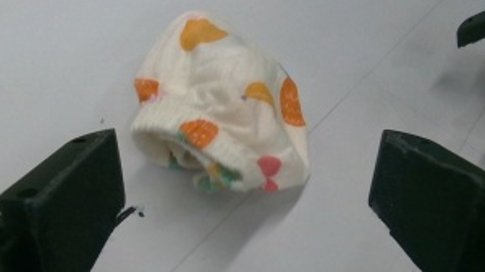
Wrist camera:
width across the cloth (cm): 8.1
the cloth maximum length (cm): 12.0
